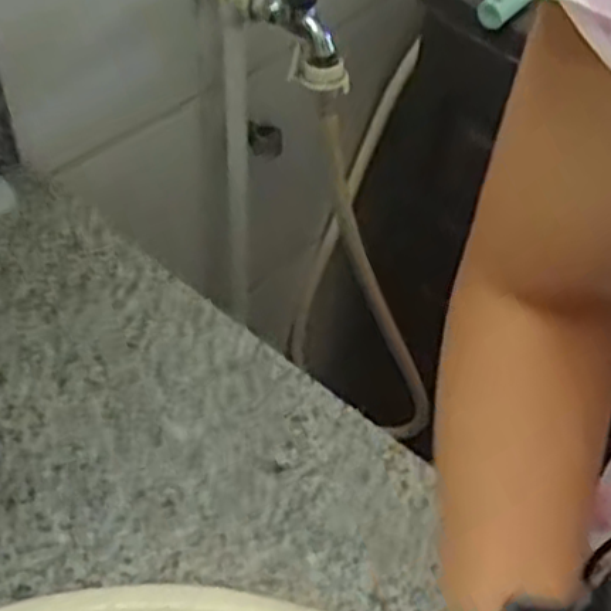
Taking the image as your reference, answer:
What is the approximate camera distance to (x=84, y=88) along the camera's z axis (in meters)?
0.797

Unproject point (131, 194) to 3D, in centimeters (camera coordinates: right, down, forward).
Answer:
(-16.0, -10.2, 92.0)

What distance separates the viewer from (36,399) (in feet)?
2.004

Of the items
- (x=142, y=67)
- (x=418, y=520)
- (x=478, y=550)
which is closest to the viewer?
(x=478, y=550)

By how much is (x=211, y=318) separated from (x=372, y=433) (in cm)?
13.8

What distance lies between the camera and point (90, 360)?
632 mm

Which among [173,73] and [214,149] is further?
[214,149]

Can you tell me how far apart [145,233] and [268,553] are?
505 millimetres

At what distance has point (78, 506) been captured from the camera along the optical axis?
0.565 metres

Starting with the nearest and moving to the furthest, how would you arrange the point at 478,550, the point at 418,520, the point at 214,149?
the point at 478,550
the point at 418,520
the point at 214,149

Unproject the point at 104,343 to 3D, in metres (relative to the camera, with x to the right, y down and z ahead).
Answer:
(-0.129, 0.025, 0.641)

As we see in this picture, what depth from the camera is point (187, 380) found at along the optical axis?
0.628 m

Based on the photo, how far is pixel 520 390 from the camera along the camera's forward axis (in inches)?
15.75

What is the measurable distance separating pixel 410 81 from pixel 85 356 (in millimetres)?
572

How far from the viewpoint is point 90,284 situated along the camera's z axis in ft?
2.192

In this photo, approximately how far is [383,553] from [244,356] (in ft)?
0.524

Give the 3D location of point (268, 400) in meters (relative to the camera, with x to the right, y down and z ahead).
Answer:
(-0.023, 0.060, 0.619)

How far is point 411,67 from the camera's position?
106.0 cm

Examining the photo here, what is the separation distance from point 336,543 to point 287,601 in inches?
1.88

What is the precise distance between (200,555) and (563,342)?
25.5 centimetres

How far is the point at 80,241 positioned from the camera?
2.266ft

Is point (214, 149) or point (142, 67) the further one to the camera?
point (214, 149)
